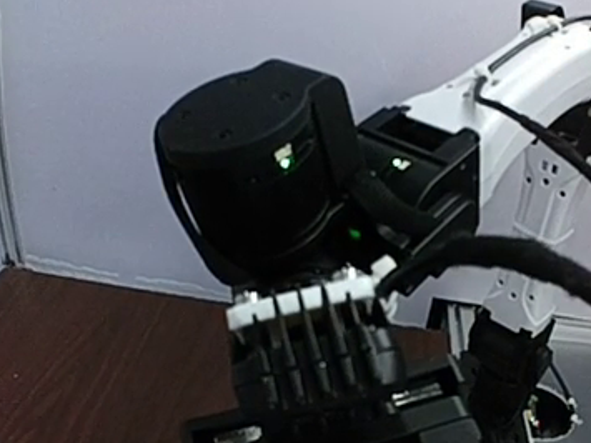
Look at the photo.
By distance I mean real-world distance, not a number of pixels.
[request] How far does the spot at (560, 338) sit from the spot at (185, 282)?
[reply] About 57.2 centimetres.
[request] Which is further off, the spot at (94, 248) or the spot at (90, 70)?
[reply] The spot at (94, 248).
[request] Depth of the spot at (185, 282) from the viewer?
[reply] About 85.9 centimetres.
[request] Is the spot at (560, 338) in front of the spot at (388, 112), as seen from the camera?
[reply] No.
[request] I need to know: is the spot at (456, 422) over 8 centimetres from the camera?
[reply] Yes.
[request] Say the depth of the spot at (0, 265).
[reply] About 87.6 centimetres.
